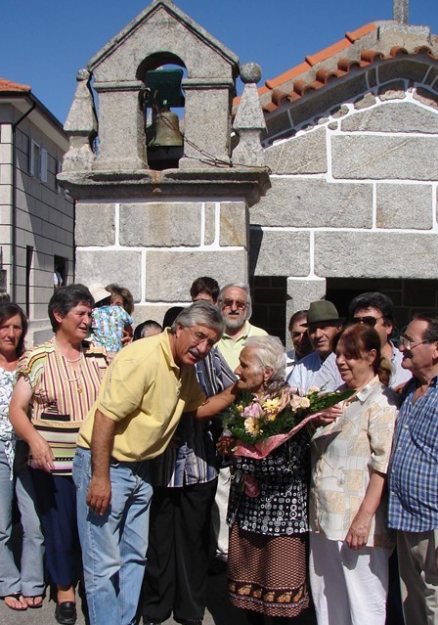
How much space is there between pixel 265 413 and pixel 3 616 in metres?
2.02

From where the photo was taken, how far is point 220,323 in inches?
134

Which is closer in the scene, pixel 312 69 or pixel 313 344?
pixel 313 344

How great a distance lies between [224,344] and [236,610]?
1.61 metres

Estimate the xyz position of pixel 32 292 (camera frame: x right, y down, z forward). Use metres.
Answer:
(-4.53, -0.47, 17.15)

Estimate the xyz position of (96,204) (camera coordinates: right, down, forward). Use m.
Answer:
(-0.91, -0.80, 5.29)

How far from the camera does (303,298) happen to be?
6048 millimetres

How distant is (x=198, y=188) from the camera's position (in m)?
5.19

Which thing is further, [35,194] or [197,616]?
[35,194]

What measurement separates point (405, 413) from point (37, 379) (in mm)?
1913

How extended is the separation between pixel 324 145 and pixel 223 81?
121 cm

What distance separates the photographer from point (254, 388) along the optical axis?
351 centimetres

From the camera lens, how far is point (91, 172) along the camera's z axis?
516cm

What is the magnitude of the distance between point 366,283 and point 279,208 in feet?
5.44

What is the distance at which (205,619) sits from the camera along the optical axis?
3957mm

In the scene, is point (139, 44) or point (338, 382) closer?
point (338, 382)

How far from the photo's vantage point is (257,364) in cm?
349

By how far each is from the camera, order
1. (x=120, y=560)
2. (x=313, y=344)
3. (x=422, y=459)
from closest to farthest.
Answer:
(x=422, y=459) → (x=120, y=560) → (x=313, y=344)

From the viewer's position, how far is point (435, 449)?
291 centimetres

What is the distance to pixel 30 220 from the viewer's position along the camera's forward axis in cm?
1692

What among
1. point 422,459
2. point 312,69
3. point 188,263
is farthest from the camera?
point 312,69

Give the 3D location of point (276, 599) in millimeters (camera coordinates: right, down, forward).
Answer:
(272, 1361, 3320)

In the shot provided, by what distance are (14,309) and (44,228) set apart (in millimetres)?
14326
